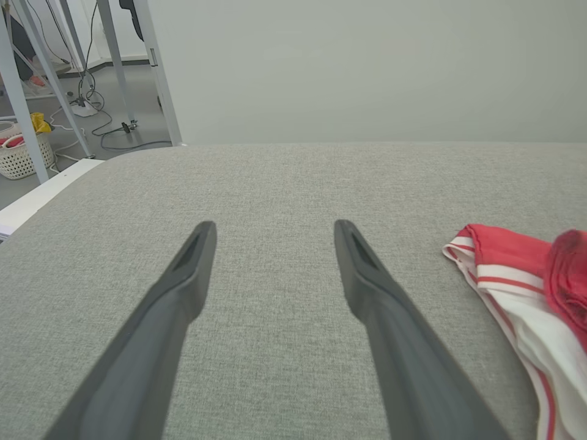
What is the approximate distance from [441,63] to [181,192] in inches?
20.35

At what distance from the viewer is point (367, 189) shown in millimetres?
310

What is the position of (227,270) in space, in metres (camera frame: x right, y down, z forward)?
(-0.052, 0.040, 0.233)

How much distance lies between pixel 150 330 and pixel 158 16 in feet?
2.176

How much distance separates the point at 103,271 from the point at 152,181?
143 mm

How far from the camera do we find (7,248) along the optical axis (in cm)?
27.3

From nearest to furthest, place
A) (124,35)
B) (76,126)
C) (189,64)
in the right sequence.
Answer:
(189,64)
(76,126)
(124,35)

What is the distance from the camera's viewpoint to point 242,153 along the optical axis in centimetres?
40.0

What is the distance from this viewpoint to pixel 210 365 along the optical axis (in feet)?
0.589

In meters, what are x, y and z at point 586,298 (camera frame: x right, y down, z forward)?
(0.162, 0.044, 0.175)

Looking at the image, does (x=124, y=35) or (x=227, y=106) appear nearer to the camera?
(x=227, y=106)

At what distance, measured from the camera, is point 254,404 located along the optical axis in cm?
16.5

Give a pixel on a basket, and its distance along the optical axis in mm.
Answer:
(9, 155), 1018 mm

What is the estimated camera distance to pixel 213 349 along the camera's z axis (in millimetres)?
187

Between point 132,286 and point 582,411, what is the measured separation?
279 millimetres

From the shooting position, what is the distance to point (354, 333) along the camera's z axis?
194 mm

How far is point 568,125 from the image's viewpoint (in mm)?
597

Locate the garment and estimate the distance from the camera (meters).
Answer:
[543, 287], 0.192 meters

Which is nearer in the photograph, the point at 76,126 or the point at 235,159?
the point at 235,159
